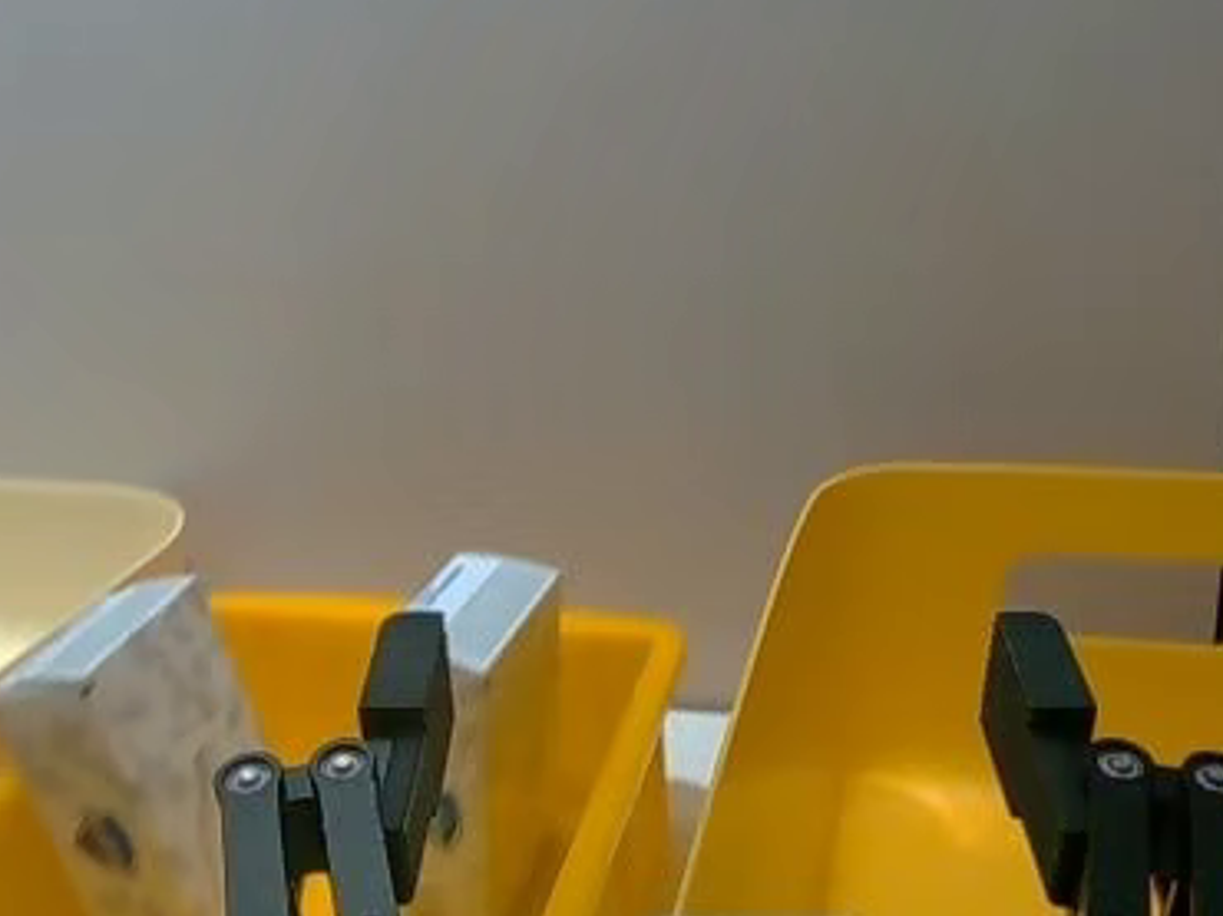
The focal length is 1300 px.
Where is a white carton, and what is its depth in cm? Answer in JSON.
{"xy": [123, 715], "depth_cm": 35.0}
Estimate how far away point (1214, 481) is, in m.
0.41
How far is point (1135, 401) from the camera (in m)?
0.44
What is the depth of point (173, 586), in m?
0.39
